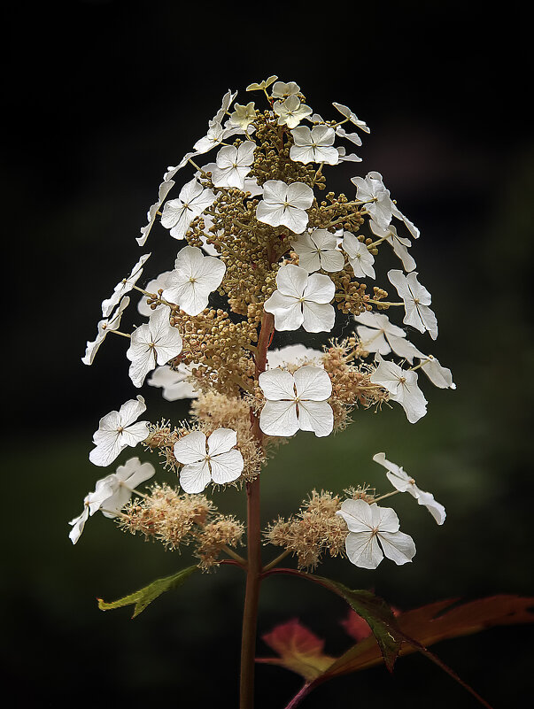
1. Can you tell me whether the red leaf seen at x=297, y=650 or the white sterile floret seen at x=152, y=345 is closer to the camera?
A: the white sterile floret
B: the red leaf
A: the white sterile floret
2. For this image, determine the depth of the green leaf seen at x=149, y=592.
A: 28.2 in
B: 16.6 in
C: 47.7 in
D: 9.8 in
B: 16.6 in
3. What's the distance between the green leaf seen at x=149, y=592 and the white sterile floret seen at x=152, y=345?
A: 4.0 in
B: 1.9 in
C: 0.9 in
D: 0.4 in
A: 4.0 in
